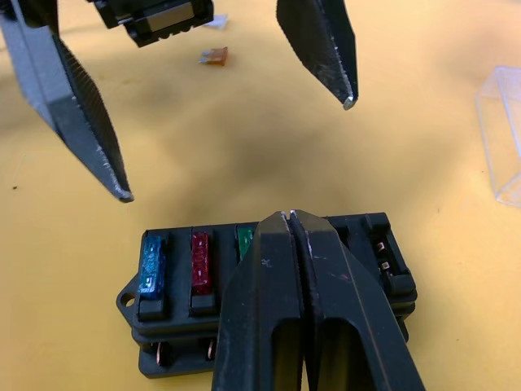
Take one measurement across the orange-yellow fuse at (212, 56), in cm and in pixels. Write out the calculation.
Physical size ≈ 1.7 cm
Edges: (202, 56), (227, 56)
Size in the image = 227 − 202 = 25 px
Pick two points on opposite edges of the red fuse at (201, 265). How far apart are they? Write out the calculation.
Physical size ≈ 2.1 cm
Edges: (201, 232), (201, 294)
Size in the image = 294 − 232 = 62 px
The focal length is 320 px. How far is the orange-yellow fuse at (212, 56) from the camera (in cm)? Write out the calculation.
Depth = focal length × physical size ÷ size in the image = 320 × 1.7 ÷ 25 = 21.8 cm
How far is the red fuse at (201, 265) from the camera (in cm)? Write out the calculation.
Depth = focal length × physical size ÷ size in the image = 320 × 2.1 ÷ 62 = 10.8 cm
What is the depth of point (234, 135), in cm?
17.1
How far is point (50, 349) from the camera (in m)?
0.11
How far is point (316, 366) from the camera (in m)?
0.06
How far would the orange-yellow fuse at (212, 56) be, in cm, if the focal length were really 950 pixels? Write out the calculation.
Depth = focal length × physical size ÷ size in the image = 950 × 1.7 ÷ 25 = 64.6 cm
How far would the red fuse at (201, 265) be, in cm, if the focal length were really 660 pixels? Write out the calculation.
Depth = focal length × physical size ÷ size in the image = 660 × 2.1 ÷ 62 = 22.4 cm
